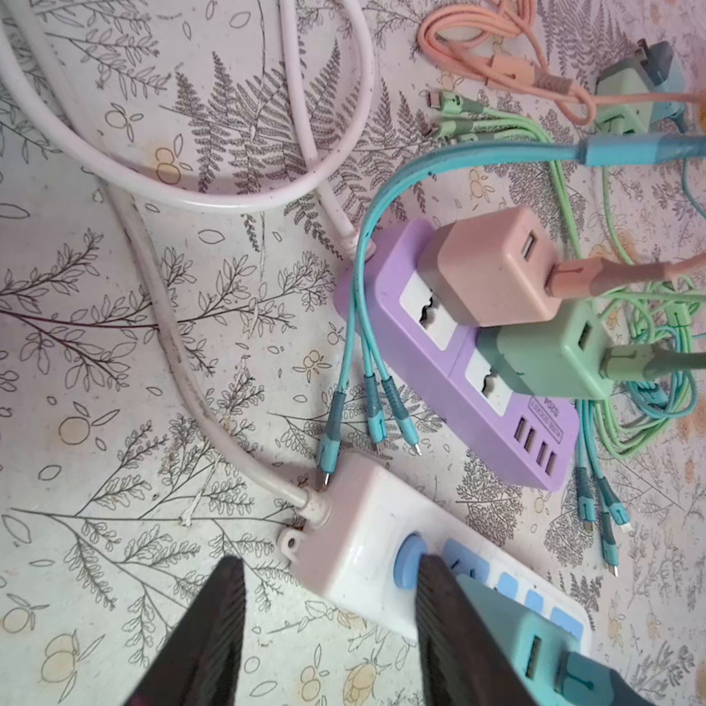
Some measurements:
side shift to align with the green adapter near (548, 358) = 9.4 cm to the right.
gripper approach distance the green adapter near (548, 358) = 10.3 cm.
